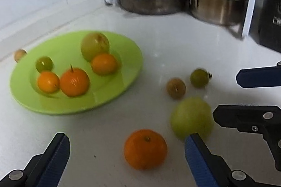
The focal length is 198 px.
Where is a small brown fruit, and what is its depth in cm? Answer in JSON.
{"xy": [175, 88], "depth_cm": 24.8}
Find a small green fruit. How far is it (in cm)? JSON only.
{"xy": [199, 77], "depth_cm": 26.3}
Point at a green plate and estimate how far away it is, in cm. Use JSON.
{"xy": [126, 72], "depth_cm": 28.6}
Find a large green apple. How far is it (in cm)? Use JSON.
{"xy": [191, 117], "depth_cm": 18.9}
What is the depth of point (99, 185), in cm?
17.7
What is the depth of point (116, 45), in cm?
34.9
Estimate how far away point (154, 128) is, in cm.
22.7
